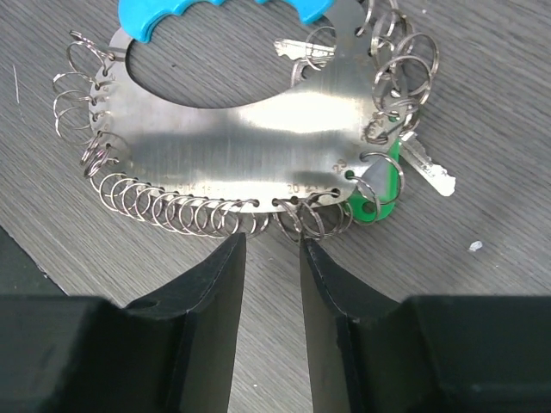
Prompt: How much lateral travel brings the tool tip in line with the blue segment near column 140, row 16?
Response: Left: 6.6 centimetres

Prompt: What side-to-side motion aligns the claw with the small silver key near column 411, row 151?
Response: Right: 5.8 centimetres

Prompt: Give the depth of the blue segment near column 140, row 16 relative to the camera.
Response: Approx. 16.8 centimetres

Prompt: Estimate how far from the lens the small silver key near column 411, row 151 is.
Response: Approx. 13.8 centimetres

